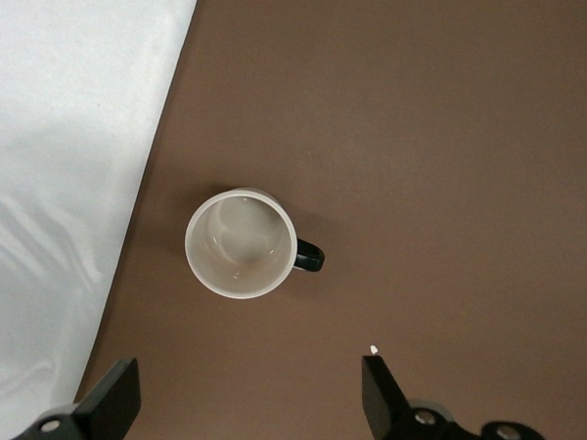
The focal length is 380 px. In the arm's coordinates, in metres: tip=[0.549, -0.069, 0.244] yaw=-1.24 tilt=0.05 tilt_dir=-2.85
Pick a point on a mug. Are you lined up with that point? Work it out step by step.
Mug: pixel (240, 245)
Going straight down, the gripper lands at: (264, 242)
Error right in the picture ≈ -0.025 m
Error up in the picture ≈ -0.003 m
Picture right, in the arm's axes = (cos(yaw), sin(yaw)) = (cos(-1.24), sin(-1.24)) = (0.325, -0.946)
Picture up, in the arm's axes = (-sin(yaw), cos(yaw)) = (0.946, 0.325)
Move = error right × picture right + error up × picture up = -0.025 × (0.325, -0.946) + (-0.003) × (0.946, 0.325) = (-0.011, 0.023) m
Target = tip + move = (0.549, -0.069) + (-0.011, 0.023) = (0.538, -0.046) m
Distance to move = √((-0.011)² + 0.023²) = 0.025 m
Lined up (within 0.02 m)? 0.025 ≥ 0.02, so no
